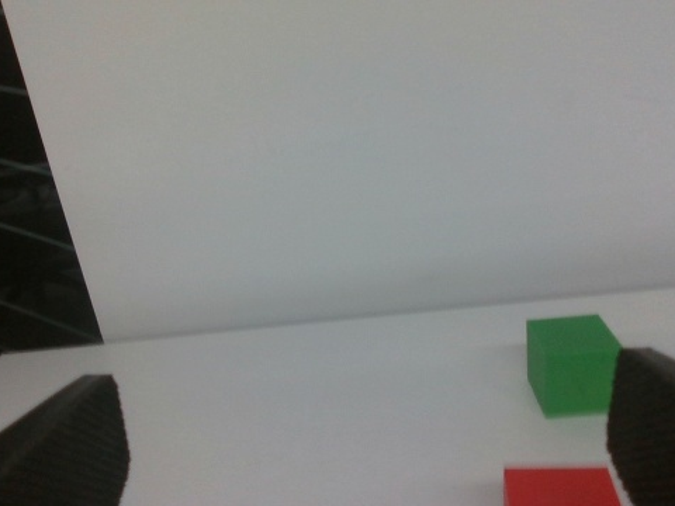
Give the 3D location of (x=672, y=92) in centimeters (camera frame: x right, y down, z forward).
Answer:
(29.9, -14.4, 57.0)

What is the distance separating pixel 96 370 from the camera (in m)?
0.575

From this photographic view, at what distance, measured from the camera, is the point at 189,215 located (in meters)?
0.610

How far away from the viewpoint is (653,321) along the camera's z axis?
53.6cm

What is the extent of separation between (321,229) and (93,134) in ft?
0.739

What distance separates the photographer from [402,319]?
0.595 meters

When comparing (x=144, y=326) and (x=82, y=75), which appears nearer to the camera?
(x=82, y=75)

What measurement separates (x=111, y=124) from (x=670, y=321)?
0.513 m

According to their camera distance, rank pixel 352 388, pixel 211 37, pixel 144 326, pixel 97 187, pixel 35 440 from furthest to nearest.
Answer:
1. pixel 144 326
2. pixel 97 187
3. pixel 211 37
4. pixel 352 388
5. pixel 35 440

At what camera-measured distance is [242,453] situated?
0.439m

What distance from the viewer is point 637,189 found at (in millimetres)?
605

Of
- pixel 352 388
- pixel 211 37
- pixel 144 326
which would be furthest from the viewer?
pixel 144 326

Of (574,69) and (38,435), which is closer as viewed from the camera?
(38,435)

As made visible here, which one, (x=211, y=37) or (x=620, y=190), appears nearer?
(x=211, y=37)

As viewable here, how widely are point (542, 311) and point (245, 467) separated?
0.993 ft

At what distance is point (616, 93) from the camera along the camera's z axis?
0.571 m

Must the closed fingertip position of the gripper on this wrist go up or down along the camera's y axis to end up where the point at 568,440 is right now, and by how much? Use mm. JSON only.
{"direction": "down", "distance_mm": 92}

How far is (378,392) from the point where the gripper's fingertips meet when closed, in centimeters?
37.6

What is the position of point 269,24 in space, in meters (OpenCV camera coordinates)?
(-0.058, -0.195, 0.545)

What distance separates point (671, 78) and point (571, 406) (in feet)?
1.064

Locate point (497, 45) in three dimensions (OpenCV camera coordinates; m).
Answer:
(0.138, -0.180, 0.553)

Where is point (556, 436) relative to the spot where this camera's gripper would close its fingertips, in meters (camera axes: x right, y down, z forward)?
(0.140, 0.090, 0.303)

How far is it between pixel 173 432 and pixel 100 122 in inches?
11.29

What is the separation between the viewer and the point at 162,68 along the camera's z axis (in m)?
0.559

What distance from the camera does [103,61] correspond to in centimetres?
55.7

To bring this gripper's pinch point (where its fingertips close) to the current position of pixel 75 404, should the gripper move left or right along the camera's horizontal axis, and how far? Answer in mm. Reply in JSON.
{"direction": "left", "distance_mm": 48}

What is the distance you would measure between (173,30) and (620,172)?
42.5 centimetres
